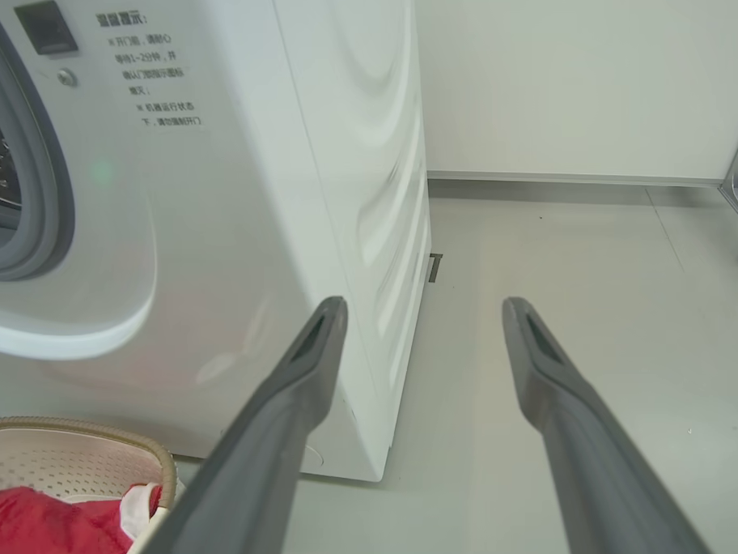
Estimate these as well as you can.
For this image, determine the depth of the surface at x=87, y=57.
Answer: Roughly 19.8 cm from the viewpoint.
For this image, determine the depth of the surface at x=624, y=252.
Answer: Roughly 71.6 cm from the viewpoint.
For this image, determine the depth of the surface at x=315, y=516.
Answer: Roughly 45.4 cm from the viewpoint.
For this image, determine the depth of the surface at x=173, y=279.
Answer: Roughly 26.4 cm from the viewpoint.
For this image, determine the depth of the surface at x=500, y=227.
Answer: Roughly 82.9 cm from the viewpoint.
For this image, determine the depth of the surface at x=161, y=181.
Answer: Roughly 21.3 cm from the viewpoint.
